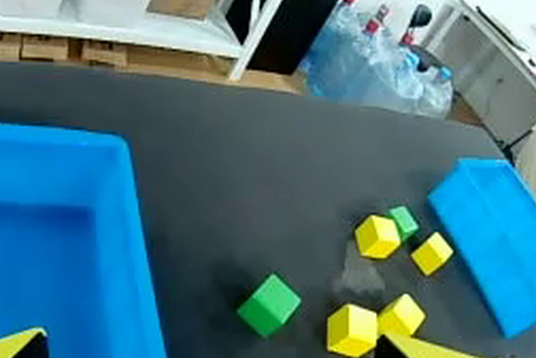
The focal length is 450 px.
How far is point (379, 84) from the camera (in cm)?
169.7
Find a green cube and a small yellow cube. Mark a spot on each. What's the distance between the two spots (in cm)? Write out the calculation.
Green cube: at (271, 303), depth ≈ 30.5 cm
Small yellow cube: at (432, 254), depth ≈ 42.8 cm
Gap across the image ≈ 19.3 cm
Depth gap = 42.8 - 30.5 = 12.3 cm
Straight-line distance = √(gap across the image² + depth gap²) = √(19.3² + 12.3²) = 22.9 cm
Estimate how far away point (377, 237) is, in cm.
40.5
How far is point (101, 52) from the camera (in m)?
1.597
